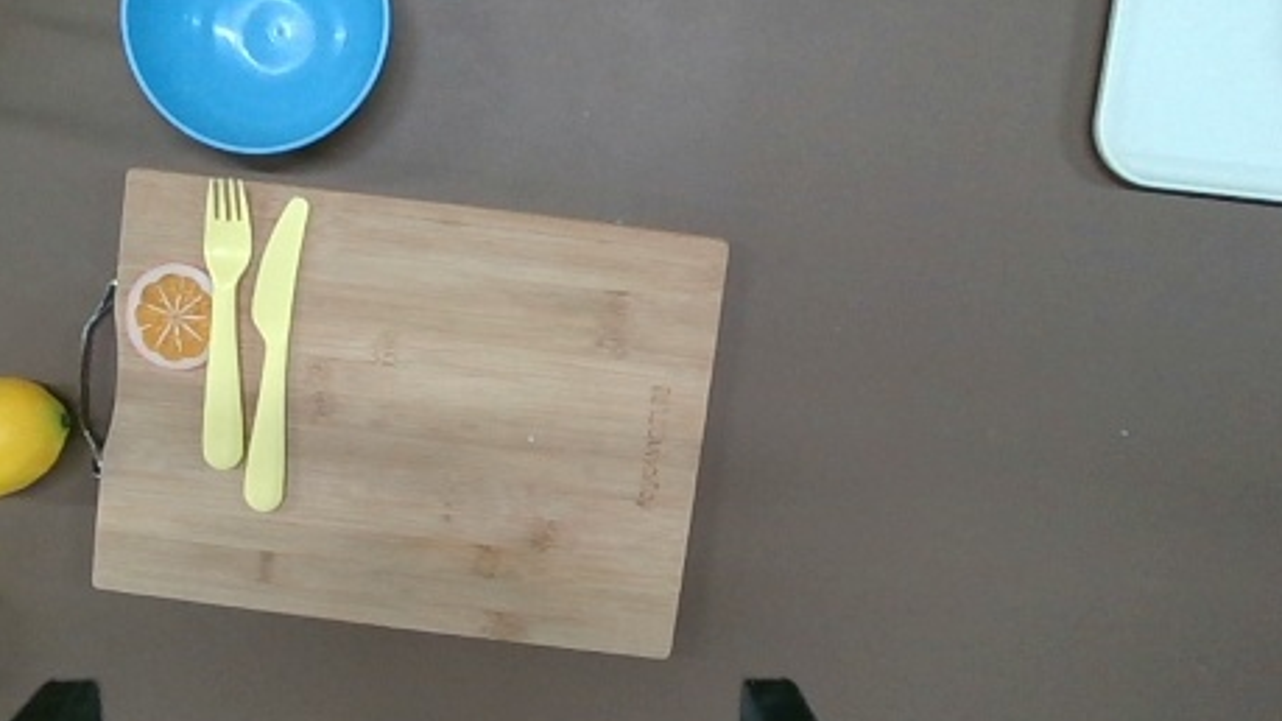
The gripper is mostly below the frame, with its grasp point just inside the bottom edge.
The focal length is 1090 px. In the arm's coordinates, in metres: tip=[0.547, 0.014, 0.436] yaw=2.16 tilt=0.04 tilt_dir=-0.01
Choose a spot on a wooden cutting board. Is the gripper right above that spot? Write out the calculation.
Wooden cutting board: pixel (498, 367)
Spot straight below the gripper: (493, 311)
Error right in the picture ≈ 0.002 m
Error up in the picture ≈ -0.031 m
Picture right, in the arm's axes = (cos(yaw), sin(yaw)) = (cos(2.16), sin(2.16)) = (-0.556, 0.831)
Picture up, in the arm's axes = (-sin(yaw), cos(yaw)) = (-0.831, -0.556)
Move = error right × picture right + error up × picture up = 0.002 × (-0.556, 0.831) + (-0.031) × (-0.831, -0.556) = (0.025, 0.019) m
New position = tip + move = (0.547, 0.014) + (0.025, 0.019) = (0.572, 0.033) m
Distance to move = √(0.025² + 0.019²) = 0.031 m
Lined up (within 0.02 m)? 0.031 ≥ 0.02, so no
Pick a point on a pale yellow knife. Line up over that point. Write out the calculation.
Pale yellow knife: pixel (275, 289)
Spot straight below the gripper: (493, 311)
Error right in the picture ≈ -0.118 m
Error up in the picture ≈ 0.015 m
Picture right, in the arm's axes = (cos(yaw), sin(yaw)) = (cos(2.16), sin(2.16)) = (-0.556, 0.831)
Picture up, in the arm's axes = (-sin(yaw), cos(yaw)) = (-0.831, -0.556)
Move = error right × picture right + error up × picture up = -0.118 × (-0.556, 0.831) + 0.015 × (-0.831, -0.556) = (0.053, -0.106) m
New position = tip + move = (0.547, 0.014) + (0.053, -0.106) = (0.600, -0.092) m
Distance to move = √(0.053² + (-0.106)²) = 0.119 m
Lined up to begin with (within 0.02 m)? 0.119 ≥ 0.02, so no
